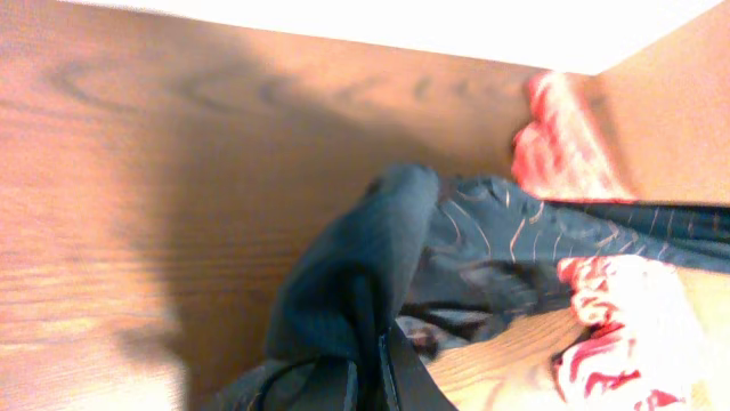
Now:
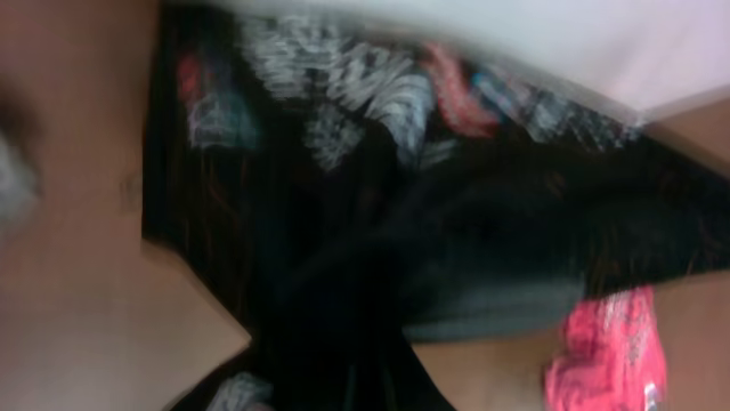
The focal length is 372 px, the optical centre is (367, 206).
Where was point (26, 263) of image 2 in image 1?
out of view
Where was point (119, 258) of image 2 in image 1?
out of view
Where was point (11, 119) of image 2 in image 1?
out of view
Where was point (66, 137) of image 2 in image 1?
out of view
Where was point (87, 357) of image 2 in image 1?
out of view
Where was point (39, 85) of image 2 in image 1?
out of view
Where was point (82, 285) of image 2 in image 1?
out of view
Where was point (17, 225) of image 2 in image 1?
out of view
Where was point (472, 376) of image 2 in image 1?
[466, 389]
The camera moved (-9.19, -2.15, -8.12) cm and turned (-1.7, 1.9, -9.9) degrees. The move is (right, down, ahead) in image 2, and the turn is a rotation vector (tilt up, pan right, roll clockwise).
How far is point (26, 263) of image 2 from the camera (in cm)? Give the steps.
Same point in image 1: out of view, so can't triangulate
Estimated depth ~ 32.7 cm
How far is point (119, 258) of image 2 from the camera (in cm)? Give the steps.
Same point in image 1: out of view, so can't triangulate
Estimated depth ~ 36.2 cm
